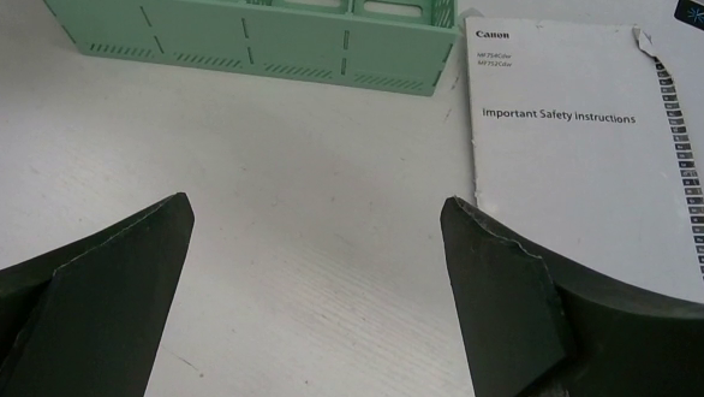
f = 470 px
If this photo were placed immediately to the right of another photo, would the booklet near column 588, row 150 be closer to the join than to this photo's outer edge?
no
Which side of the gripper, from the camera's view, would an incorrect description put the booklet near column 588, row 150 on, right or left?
left
